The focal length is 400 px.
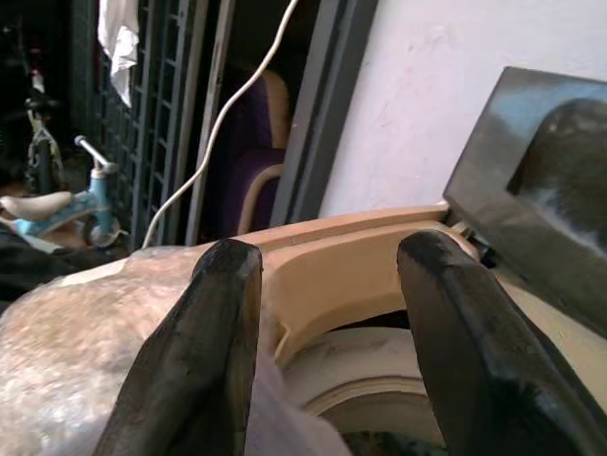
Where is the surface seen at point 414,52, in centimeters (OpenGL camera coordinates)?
(18.6, 29.3, -66.2)

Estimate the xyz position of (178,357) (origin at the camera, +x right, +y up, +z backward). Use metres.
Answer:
(-0.019, -0.020, -0.061)

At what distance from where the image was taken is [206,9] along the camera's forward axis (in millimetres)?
914

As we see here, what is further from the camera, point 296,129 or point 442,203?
point 296,129

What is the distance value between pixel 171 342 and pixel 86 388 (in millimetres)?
116

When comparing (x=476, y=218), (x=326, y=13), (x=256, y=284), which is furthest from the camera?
(x=326, y=13)

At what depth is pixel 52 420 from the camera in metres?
0.14

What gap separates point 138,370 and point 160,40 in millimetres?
1135

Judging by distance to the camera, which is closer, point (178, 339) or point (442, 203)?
point (178, 339)

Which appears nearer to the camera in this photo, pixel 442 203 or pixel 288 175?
pixel 442 203

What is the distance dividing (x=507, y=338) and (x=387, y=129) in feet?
2.29

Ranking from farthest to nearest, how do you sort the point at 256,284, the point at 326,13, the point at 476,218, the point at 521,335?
the point at 326,13
the point at 476,218
the point at 256,284
the point at 521,335

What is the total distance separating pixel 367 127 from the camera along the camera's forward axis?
0.75 metres

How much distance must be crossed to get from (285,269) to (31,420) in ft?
0.56

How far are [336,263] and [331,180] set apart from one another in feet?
1.69

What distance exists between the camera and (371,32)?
72.1cm

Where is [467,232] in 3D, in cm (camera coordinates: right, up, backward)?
(16.7, -0.4, -40.5)

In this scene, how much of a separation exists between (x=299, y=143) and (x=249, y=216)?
14.23 inches

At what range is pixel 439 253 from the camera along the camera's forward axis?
8.4 cm

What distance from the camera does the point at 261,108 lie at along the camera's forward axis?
1.09 meters

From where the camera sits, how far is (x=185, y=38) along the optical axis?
923 millimetres

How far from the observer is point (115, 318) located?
18.9 centimetres

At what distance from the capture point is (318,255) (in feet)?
1.03
